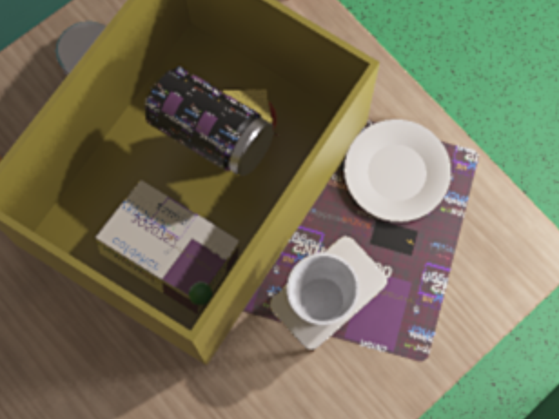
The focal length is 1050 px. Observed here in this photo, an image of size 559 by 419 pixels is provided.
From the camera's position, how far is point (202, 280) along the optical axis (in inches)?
53.19

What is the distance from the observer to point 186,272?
4.440ft

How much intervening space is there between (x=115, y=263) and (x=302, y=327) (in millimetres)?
278

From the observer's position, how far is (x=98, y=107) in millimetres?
1390

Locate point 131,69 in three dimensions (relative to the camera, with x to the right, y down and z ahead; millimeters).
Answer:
(-196, -186, 1416)

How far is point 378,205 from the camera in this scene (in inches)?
56.56

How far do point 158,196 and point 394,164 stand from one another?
32.8 cm

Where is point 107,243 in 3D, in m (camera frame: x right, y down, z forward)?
(-0.215, 0.043, 1.361)

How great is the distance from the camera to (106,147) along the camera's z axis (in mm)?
1471

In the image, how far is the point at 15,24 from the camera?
169.9cm

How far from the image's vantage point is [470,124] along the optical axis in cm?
211.5

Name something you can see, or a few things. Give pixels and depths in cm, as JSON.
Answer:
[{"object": "plate", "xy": [398, 169], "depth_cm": 145.9}, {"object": "jar", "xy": [207, 122], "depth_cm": 127.4}]

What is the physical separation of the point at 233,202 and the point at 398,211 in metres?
0.226

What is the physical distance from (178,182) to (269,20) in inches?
10.45

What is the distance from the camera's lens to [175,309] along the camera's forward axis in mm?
1412
